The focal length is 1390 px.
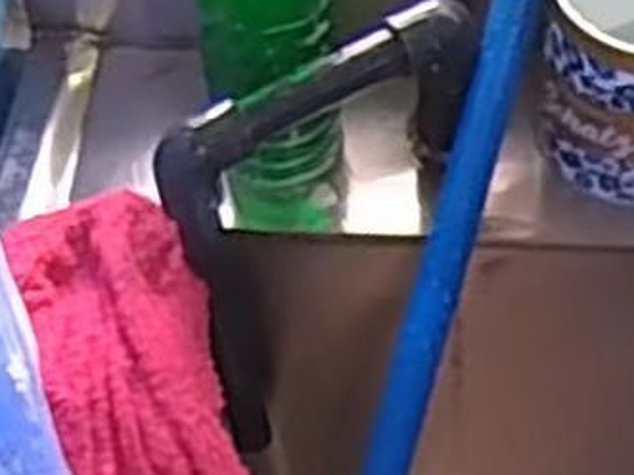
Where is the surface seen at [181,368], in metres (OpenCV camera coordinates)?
(-0.054, 0.052, 0.559)

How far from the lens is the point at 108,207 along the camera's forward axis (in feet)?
1.963

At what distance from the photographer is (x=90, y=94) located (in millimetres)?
690

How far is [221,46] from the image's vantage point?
1.930 ft

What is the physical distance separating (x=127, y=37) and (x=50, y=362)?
8.21 inches

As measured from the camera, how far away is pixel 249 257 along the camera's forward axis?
0.682 metres

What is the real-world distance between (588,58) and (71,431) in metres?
0.257

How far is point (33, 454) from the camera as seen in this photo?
316mm

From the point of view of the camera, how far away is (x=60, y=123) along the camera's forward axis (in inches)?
26.74

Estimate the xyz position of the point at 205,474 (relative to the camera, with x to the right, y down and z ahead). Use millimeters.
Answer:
(-44, 93, 557)

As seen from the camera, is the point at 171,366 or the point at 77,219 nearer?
the point at 171,366

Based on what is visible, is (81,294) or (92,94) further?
(92,94)

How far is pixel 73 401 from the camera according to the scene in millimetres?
550

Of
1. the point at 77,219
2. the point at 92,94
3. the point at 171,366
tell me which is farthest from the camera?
the point at 92,94

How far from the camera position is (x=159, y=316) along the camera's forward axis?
22.61 inches

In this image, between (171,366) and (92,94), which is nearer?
(171,366)

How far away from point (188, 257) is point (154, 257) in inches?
0.59

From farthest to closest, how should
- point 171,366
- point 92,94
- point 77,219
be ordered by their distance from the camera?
point 92,94, point 77,219, point 171,366

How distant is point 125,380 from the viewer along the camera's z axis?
55.5 centimetres

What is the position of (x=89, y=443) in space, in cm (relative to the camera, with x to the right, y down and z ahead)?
(-8.8, 7.9, 54.8)

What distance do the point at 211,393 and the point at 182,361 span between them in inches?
0.92

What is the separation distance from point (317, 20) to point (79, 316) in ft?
0.516
